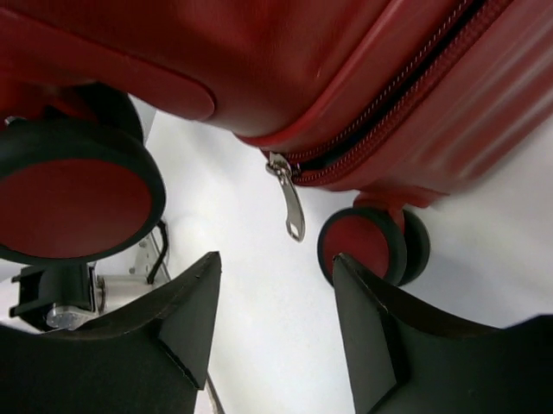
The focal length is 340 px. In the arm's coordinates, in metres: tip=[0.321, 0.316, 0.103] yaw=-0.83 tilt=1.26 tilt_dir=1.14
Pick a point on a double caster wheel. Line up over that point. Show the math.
Double caster wheel: pixel (364, 233)
Spot straight below the gripper: (409, 267)
Gap right in the image ≈ 0.001 m
Gap up in the image ≈ 0.018 m
Image right, in the arm's axes = (cos(yaw), sin(yaw)) = (cos(-0.83), sin(-0.83)) = (0.675, -0.738)
Image up, in the arm's axes = (-sin(yaw), cos(yaw)) = (0.738, 0.675)
Move = gap right × image right + gap up × image up = 0.001 × (0.675, -0.738) + 0.018 × (0.738, 0.675) = (0.014, 0.011) m
Goal = tip + move = (0.321, 0.316) + (0.014, 0.011) = (0.335, 0.327) m
Length of the move = √(0.014² + 0.011²) = 0.018 m
Already lined up (within 0.02 m)? 0.018 < 0.02, so yes
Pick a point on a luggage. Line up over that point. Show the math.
Luggage: pixel (394, 99)
Spot straight below the gripper: (409, 267)
Gap right in the image ≈ 0.069 m, ignoring height (the point only appears left of the landing spot because of the viewpoint)
Gap up in the image ≈ 0.041 m
Image right, in the arm's axes = (cos(yaw), sin(yaw)) = (cos(-0.83), sin(-0.83)) = (0.675, -0.738)
Image up, in the arm's axes = (-sin(yaw), cos(yaw)) = (0.738, 0.675)
Move = gap right × image right + gap up × image up = 0.069 × (0.675, -0.738) + 0.041 × (0.738, 0.675) = (0.077, -0.023) m
Goal = tip + move = (0.321, 0.316) + (0.077, -0.023) = (0.398, 0.293) m
Length of the move = √(0.077² + (-0.023)²) = 0.080 m
Already lined up (within 0.02 m)? 0.080 ≥ 0.02, so no
